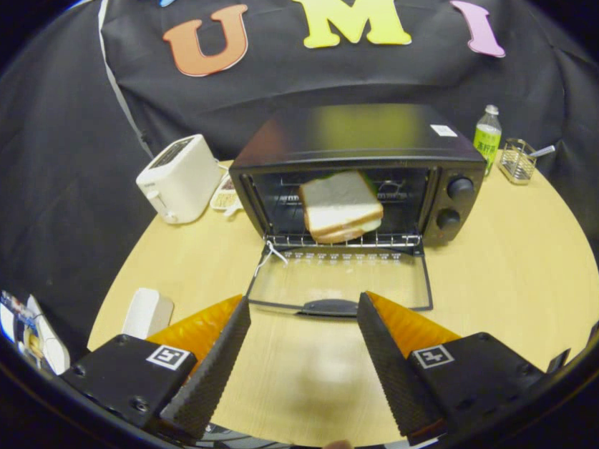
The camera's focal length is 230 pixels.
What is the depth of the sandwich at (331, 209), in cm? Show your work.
Physical span ≈ 11.1 cm
Edge pixels: (304, 217), (376, 198)
Span in pixels = √((376 − 304)² + (217 − 198)²) = 74 px
Distance = focal length × physical span ÷ span in pixels = 230 × 11.1 ÷ 74 = 34.5 cm
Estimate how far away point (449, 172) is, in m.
0.24
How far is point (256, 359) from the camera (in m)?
0.25
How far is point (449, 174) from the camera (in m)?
0.24
